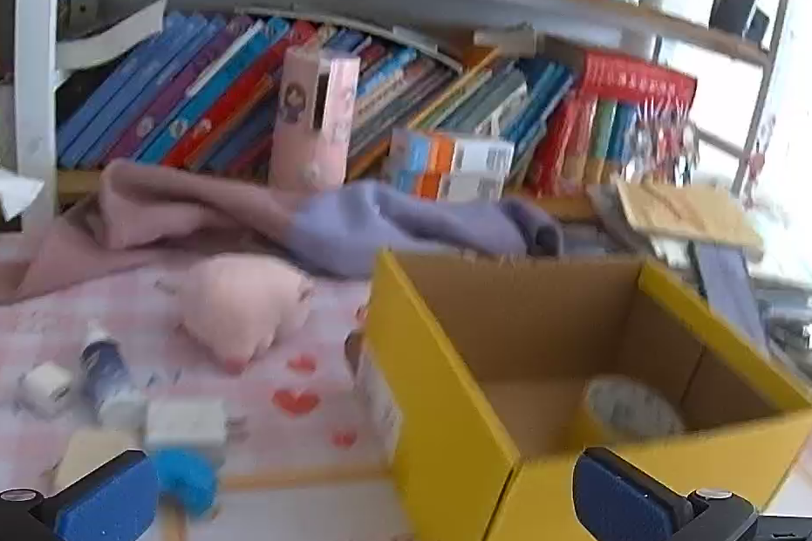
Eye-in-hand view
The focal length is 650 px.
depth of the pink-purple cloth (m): 0.612
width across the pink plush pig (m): 0.098
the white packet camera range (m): 0.394
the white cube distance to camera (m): 0.401
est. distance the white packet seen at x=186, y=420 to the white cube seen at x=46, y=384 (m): 0.105
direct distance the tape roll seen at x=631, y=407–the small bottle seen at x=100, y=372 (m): 0.378
